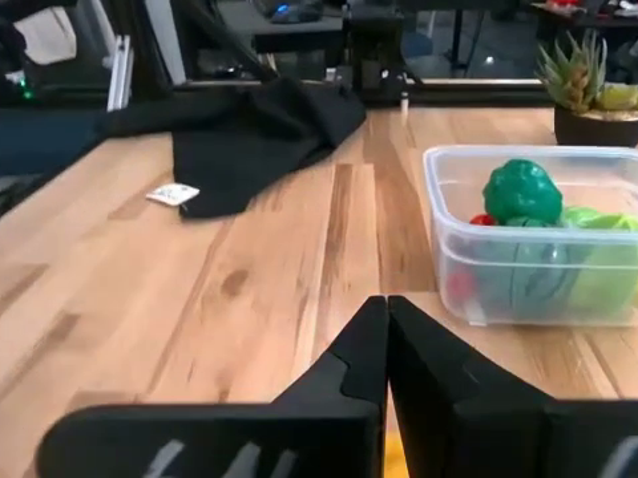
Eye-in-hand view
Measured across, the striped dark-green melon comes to 2 inches.
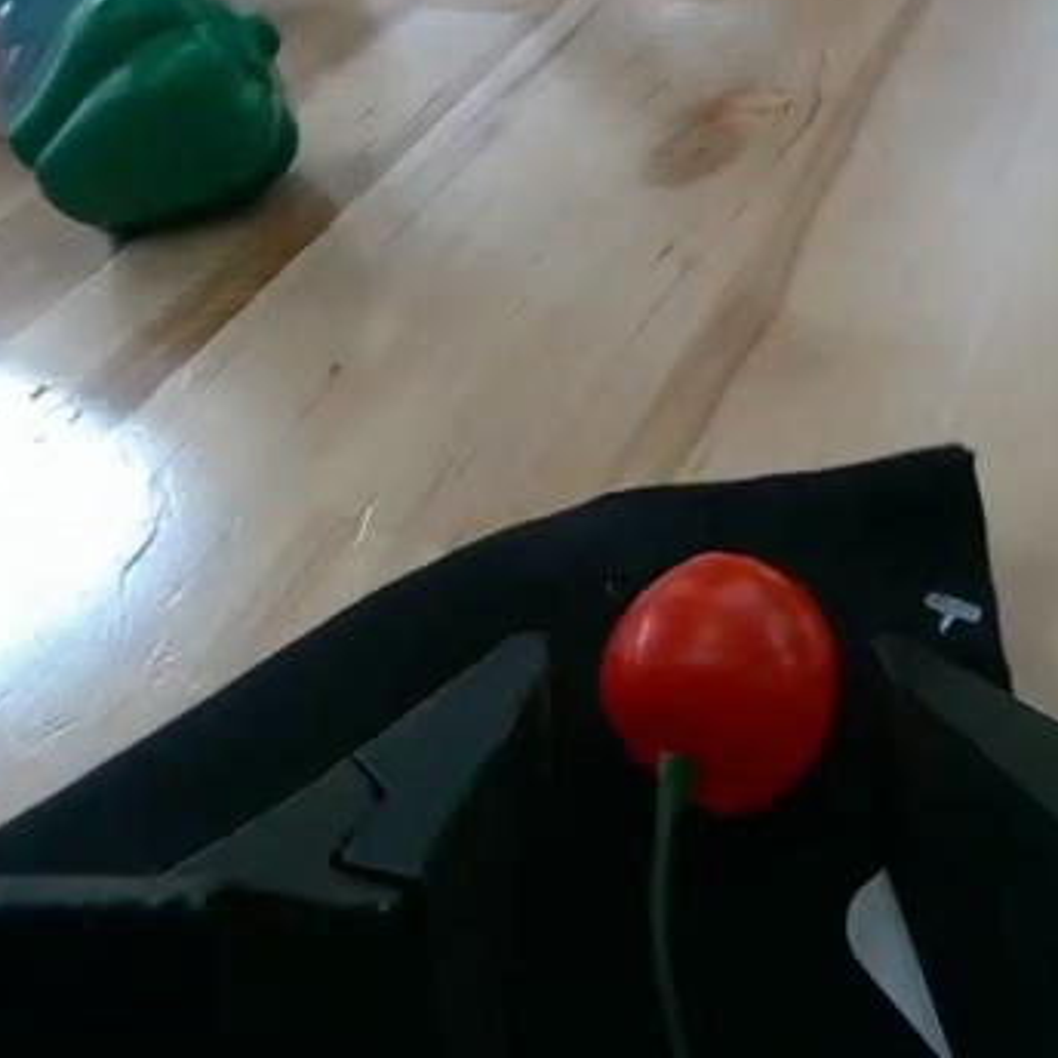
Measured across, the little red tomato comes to 1 inch.
